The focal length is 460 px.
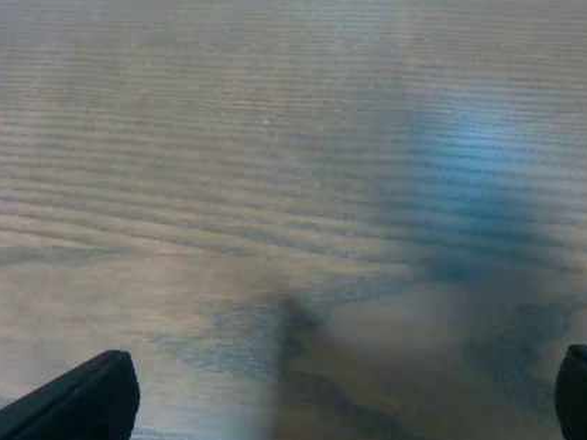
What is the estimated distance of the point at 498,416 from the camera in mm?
156

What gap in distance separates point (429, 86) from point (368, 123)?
37mm

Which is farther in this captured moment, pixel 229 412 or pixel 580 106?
pixel 580 106

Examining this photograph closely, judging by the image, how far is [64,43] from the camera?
27.1cm

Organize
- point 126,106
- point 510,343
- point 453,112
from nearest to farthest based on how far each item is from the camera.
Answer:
point 510,343
point 453,112
point 126,106

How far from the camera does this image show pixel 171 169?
22.2 centimetres

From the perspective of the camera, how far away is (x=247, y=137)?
223 mm

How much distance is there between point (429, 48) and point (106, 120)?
16.9cm

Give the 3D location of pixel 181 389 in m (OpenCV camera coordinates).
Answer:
(-0.042, 0.064, 0.179)

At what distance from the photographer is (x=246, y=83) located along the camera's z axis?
0.237 metres

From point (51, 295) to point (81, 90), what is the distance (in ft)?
0.367

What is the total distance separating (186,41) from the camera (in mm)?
257

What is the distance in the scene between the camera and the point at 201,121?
0.231 meters

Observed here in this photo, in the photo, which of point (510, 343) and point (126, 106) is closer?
point (510, 343)

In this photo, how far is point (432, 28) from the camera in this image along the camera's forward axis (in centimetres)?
23.5

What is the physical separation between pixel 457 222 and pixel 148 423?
14.3 centimetres

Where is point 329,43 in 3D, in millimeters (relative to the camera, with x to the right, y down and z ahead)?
(19, -94, 241)

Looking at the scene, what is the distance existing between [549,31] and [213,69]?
177 millimetres

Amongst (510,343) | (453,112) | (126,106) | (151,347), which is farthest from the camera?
(126,106)

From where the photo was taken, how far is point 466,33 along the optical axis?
0.755ft

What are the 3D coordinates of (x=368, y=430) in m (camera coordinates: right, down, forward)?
(0.027, 0.075, 0.162)

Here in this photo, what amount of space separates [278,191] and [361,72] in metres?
0.078
